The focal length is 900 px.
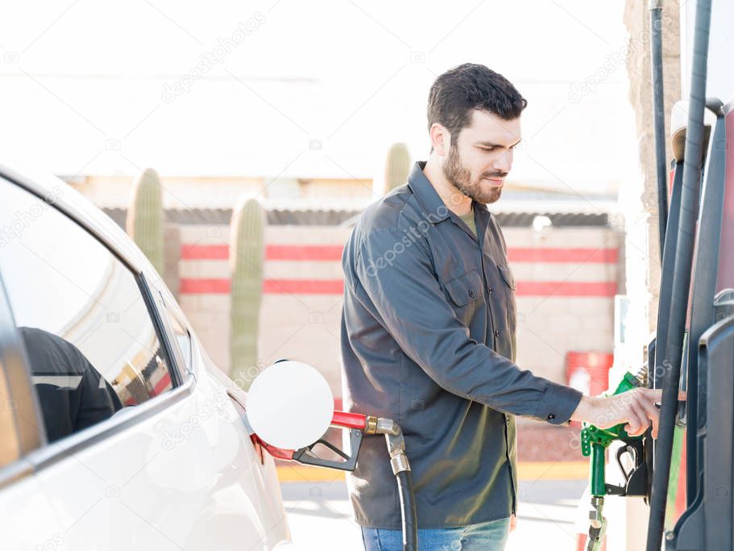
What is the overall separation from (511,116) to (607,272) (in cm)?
1267

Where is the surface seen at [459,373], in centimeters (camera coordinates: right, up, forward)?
(22, -23, 211)

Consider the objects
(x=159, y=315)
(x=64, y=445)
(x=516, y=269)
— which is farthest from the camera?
(x=516, y=269)

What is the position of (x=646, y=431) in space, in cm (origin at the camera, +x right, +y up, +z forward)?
(66, -37, 210)

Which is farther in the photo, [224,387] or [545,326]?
[545,326]

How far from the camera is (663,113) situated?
2316 mm

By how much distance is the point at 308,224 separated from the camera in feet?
51.0

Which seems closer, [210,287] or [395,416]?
[395,416]

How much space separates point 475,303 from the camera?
7.77ft

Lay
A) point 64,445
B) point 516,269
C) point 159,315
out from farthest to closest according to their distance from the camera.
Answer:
point 516,269 → point 159,315 → point 64,445

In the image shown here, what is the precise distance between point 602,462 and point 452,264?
2.09 feet

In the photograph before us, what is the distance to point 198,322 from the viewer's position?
1451 centimetres

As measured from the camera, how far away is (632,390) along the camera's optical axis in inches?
79.4

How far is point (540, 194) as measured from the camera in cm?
1743

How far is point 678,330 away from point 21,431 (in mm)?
1151

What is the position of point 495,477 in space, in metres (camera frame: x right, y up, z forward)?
(0.34, -0.53, 2.35)

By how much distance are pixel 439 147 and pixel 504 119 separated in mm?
194

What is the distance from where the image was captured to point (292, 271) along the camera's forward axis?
14.5m

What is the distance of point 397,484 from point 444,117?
960mm

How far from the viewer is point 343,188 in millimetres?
17817

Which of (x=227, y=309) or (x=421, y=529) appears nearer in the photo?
(x=421, y=529)

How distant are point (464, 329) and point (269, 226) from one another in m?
12.8

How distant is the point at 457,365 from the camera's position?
2114mm
